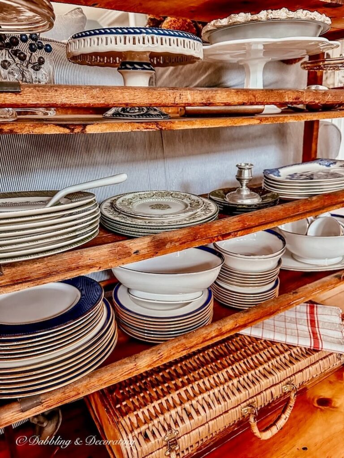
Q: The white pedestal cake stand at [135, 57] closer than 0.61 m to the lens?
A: no
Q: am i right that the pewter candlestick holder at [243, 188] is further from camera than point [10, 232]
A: yes
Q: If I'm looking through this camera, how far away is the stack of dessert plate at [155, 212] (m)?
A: about 1.23 m
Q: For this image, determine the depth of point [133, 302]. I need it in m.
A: about 1.35 m
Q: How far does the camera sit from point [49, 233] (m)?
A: about 1.03 m
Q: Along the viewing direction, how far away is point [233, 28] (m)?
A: about 1.22 m
